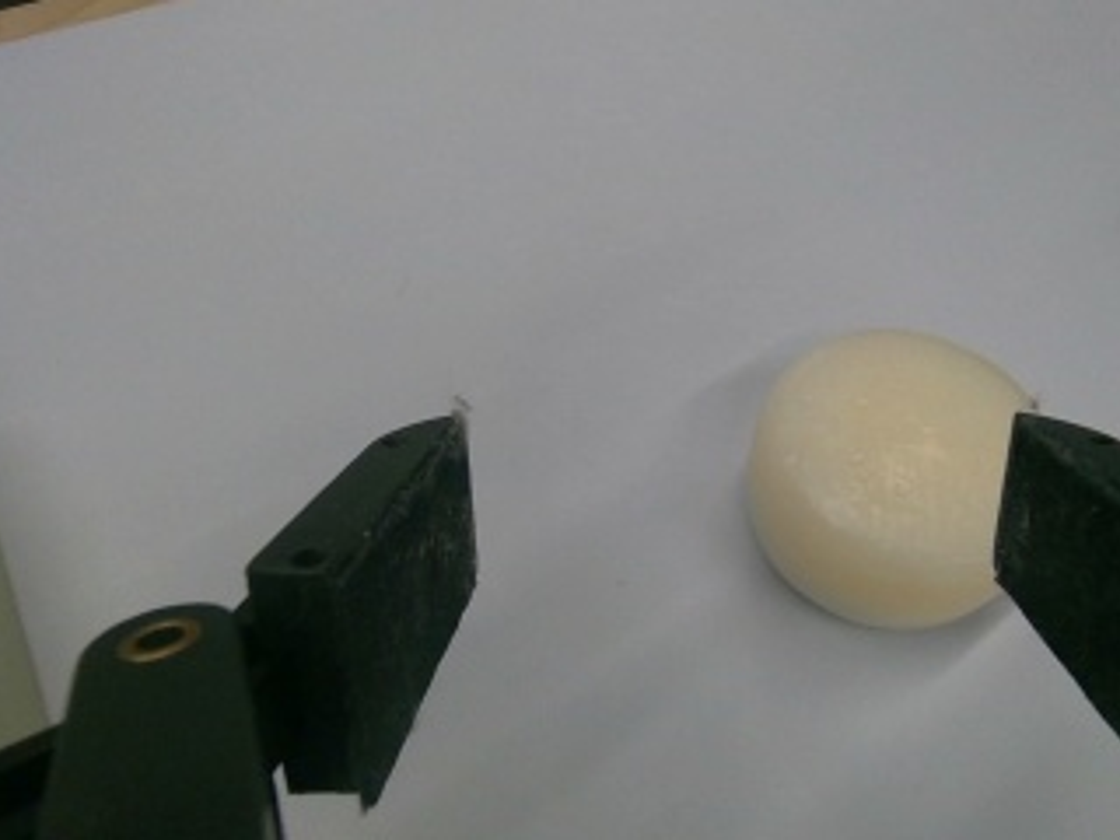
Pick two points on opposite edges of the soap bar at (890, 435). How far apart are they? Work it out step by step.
Physical span ~ 6.5 cm
Endpoints: (856, 620), (910, 334)
Span in pixels = sqrt((910 - 856)**2 + (620 - 334)**2) = 291 px
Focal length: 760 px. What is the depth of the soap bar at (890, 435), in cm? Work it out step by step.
Depth = focal length * physical span / span in pixels = 760 * 6.5 / 291 = 17.0 cm
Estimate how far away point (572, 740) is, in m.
0.157
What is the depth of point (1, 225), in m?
0.232
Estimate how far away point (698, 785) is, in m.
0.153
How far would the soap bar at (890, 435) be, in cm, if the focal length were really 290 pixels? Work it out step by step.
Depth = focal length * physical span / span in pixels = 290 * 6.5 / 291 = 6.5 cm
